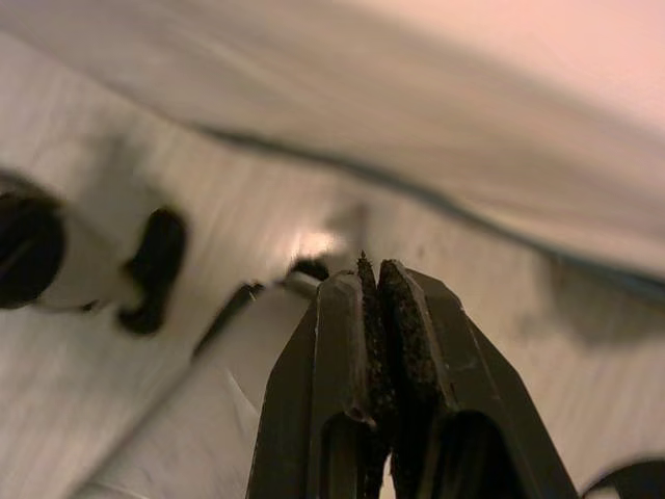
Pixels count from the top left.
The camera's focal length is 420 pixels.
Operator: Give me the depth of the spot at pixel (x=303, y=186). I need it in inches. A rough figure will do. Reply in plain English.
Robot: The camera sees the spot at pixel (x=303, y=186) at a depth of 25 in.
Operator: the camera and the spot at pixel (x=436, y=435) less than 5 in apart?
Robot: Yes.
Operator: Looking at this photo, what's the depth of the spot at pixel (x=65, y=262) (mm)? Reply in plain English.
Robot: Looking through the camera, the spot at pixel (x=65, y=262) is about 340 mm away.
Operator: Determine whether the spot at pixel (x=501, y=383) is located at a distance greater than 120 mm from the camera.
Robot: No.
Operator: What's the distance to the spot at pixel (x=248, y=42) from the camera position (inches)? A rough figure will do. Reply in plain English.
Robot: The estimated depth of the spot at pixel (x=248, y=42) from the camera is 9 in.
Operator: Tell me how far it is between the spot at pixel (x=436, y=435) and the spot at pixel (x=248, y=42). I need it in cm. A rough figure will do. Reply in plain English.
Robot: The spot at pixel (x=436, y=435) and the spot at pixel (x=248, y=42) sit about 22 cm from each other.
